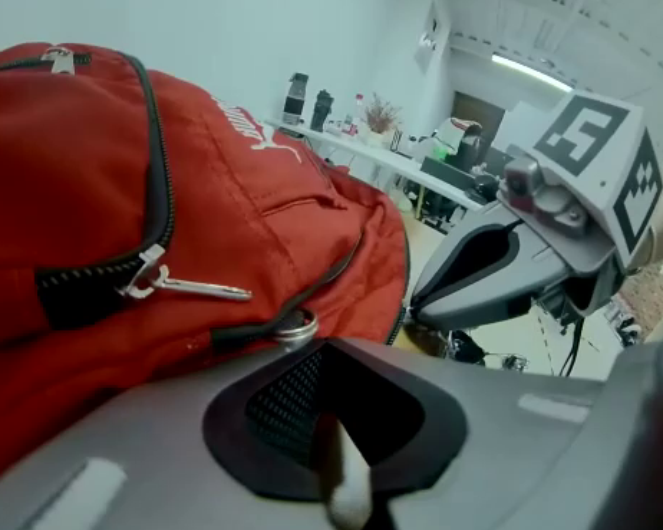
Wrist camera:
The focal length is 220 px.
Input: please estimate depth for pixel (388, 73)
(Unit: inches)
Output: roughly 53 inches
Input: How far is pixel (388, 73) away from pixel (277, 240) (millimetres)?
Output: roughly 2018 millimetres
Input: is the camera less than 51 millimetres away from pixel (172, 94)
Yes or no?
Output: no
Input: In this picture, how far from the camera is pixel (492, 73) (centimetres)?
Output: roughly 236 centimetres
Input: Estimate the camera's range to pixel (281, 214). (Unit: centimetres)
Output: roughly 11 centimetres
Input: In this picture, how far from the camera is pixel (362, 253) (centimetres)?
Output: roughly 19 centimetres
